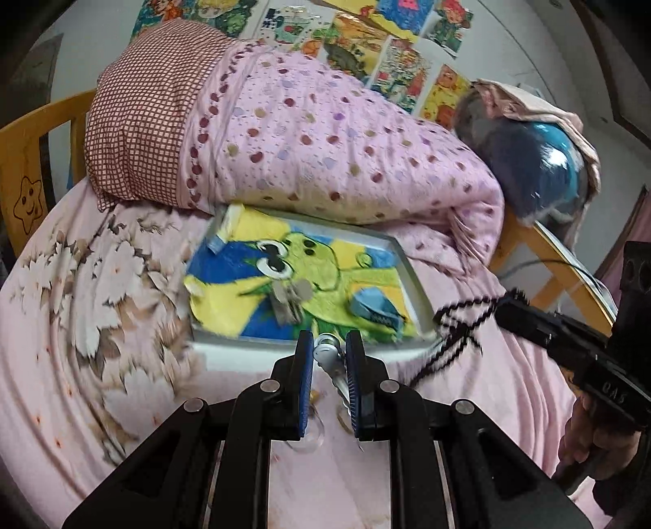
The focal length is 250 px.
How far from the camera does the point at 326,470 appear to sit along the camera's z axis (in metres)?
0.196

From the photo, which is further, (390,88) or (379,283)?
(390,88)

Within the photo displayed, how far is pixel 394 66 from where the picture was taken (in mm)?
818

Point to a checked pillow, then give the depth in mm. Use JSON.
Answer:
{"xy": [147, 110], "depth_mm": 248}

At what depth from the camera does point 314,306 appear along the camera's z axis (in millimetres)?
353

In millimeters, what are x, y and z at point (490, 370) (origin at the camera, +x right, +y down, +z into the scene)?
(291, 170, 351)

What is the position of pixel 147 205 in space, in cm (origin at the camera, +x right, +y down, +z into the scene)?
(-34.0, -13.1, 37.1)

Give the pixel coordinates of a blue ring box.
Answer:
(376, 309)

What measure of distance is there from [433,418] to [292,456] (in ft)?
0.660

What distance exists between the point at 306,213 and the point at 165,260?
0.254 metres

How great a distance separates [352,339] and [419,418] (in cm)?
5.4

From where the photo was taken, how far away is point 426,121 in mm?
544

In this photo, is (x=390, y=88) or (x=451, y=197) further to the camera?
(x=390, y=88)

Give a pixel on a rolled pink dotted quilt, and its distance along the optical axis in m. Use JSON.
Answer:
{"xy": [326, 143], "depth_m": 0.357}

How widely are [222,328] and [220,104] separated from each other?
1.097 ft

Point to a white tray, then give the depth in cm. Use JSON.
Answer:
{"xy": [419, 293], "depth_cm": 42.3}

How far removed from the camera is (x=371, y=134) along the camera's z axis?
15.09 inches

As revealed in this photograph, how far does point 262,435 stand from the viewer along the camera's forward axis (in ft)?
0.195

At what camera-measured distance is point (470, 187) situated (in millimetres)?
415

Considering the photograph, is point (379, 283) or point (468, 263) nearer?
point (379, 283)

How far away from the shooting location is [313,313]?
0.343 meters
